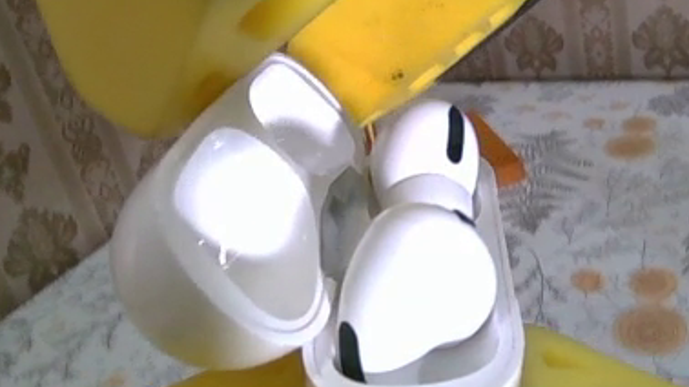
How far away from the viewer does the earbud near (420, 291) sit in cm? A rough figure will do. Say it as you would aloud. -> seven centimetres
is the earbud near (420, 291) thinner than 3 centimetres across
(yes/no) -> yes
